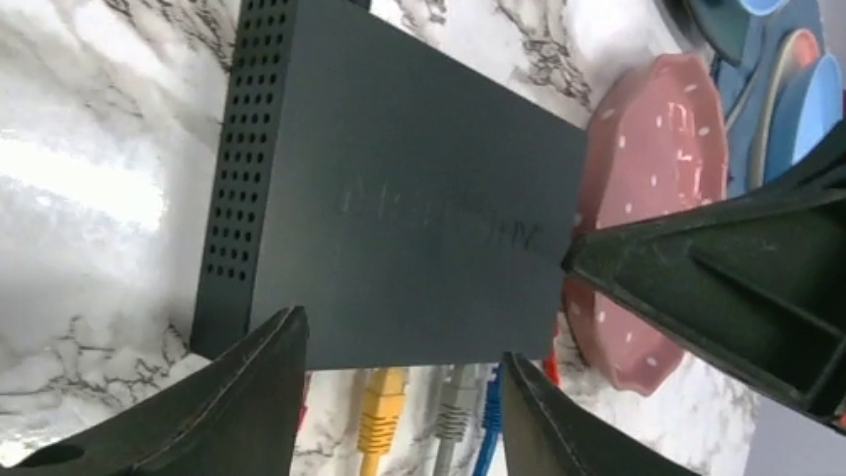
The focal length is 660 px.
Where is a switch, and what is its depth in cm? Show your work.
Location: (394, 202)
Edges: (368, 365), (418, 41)
Span in the image = √((418 - 368)² + (365 - 41)²) = 328 px
True span ≈ 9.7 cm
Distance = focal length · true span / span in the image = 660 · 9.7 / 328 = 19.5 cm
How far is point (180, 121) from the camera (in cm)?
16.7
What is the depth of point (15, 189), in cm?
14.1
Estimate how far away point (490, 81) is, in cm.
22.2
